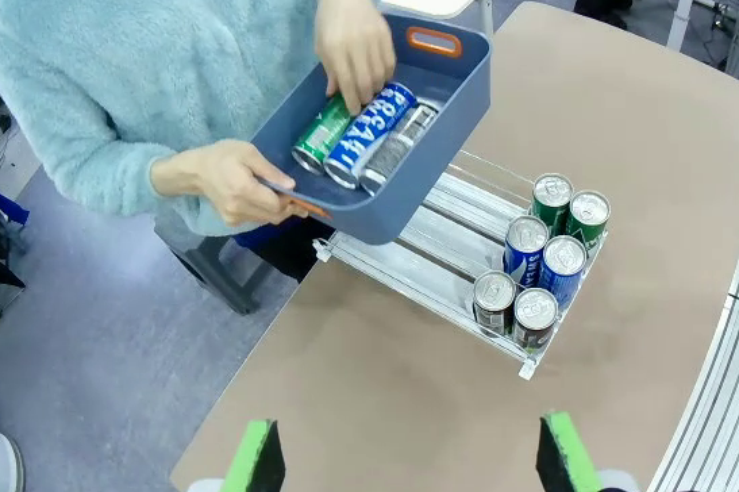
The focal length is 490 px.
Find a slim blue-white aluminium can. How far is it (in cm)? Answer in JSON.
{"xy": [564, 262], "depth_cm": 55.1}
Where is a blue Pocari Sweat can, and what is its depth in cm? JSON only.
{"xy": [372, 127], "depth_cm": 54.0}
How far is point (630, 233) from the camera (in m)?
0.704
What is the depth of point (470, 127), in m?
0.566
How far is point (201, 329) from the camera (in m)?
1.778
